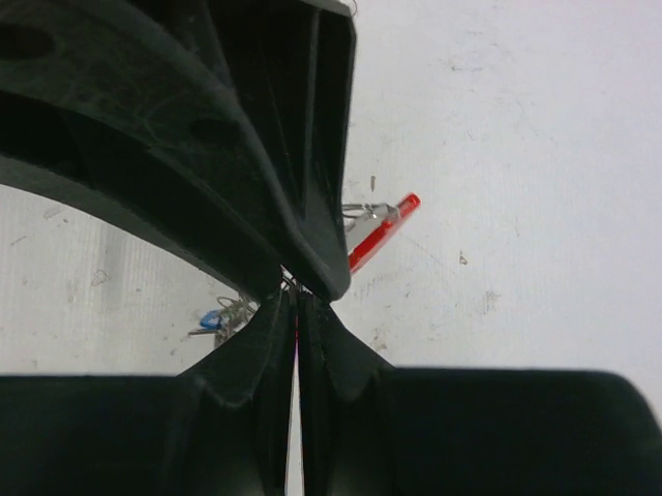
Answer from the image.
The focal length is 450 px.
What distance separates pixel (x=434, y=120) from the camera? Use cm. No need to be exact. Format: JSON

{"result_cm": 37}

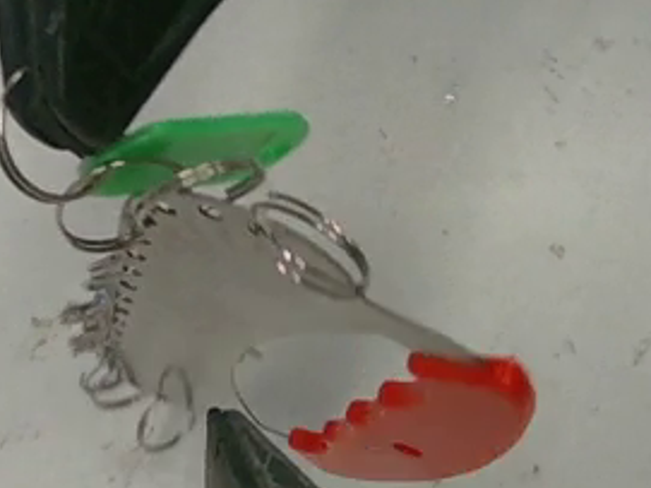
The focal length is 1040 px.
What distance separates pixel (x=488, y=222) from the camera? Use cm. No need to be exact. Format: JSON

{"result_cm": 40}

